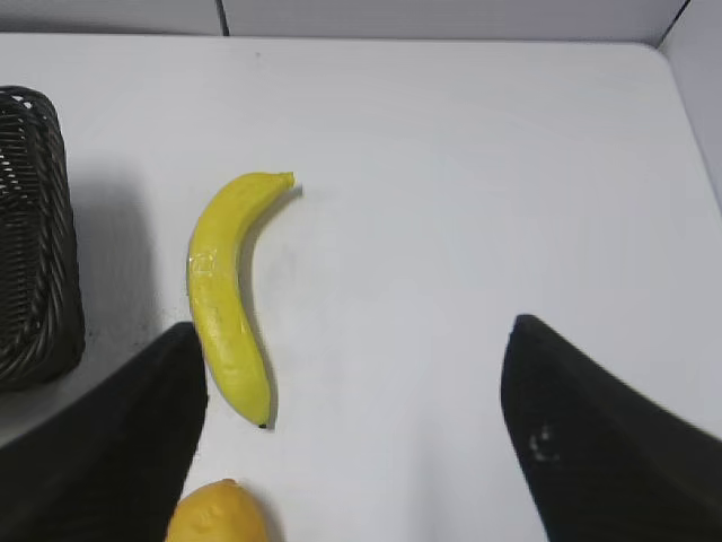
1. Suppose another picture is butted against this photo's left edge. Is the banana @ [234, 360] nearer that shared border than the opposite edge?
yes
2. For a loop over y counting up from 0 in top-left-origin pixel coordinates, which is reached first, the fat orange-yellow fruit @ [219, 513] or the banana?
the banana
